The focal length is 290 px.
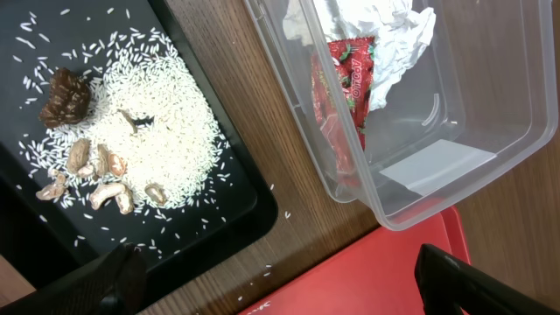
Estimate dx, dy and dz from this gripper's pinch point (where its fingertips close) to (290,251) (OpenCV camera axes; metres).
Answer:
(0.011, 0.068, 0.214)

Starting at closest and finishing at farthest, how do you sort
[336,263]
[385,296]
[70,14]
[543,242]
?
[70,14], [336,263], [385,296], [543,242]

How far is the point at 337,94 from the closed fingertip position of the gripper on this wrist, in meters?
0.119

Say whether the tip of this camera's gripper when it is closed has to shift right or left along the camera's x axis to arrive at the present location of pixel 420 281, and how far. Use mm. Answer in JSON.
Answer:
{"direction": "right", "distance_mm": 47}

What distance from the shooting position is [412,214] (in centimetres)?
21.8

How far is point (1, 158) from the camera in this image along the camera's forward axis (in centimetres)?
21.5

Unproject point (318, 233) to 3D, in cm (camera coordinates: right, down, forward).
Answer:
(4.1, 8.3, 31.5)

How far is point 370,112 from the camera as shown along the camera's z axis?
300 mm

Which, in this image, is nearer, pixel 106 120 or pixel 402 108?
pixel 106 120

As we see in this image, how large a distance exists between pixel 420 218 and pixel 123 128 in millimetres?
248

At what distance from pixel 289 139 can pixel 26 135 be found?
214mm

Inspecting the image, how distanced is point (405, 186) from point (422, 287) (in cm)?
17.5

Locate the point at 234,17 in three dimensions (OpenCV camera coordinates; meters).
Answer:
(-0.040, -0.123, 0.245)

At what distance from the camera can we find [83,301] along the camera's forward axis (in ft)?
0.224

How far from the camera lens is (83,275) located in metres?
0.070

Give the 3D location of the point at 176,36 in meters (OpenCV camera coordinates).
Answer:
(-0.086, -0.100, 0.230)

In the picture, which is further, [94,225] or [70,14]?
[94,225]

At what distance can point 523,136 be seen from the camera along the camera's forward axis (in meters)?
0.246

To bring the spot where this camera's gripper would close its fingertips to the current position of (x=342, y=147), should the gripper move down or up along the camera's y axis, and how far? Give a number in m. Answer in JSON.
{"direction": "up", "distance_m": 0.042}

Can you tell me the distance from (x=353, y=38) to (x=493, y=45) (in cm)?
13.2

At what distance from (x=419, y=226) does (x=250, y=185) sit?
22.4 centimetres

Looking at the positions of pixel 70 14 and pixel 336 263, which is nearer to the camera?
pixel 70 14

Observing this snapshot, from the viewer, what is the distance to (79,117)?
21.1 cm

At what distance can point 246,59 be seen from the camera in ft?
0.839

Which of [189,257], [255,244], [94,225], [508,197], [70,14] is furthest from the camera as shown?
[508,197]

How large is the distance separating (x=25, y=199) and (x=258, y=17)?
0.244 meters

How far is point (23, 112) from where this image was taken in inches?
8.39
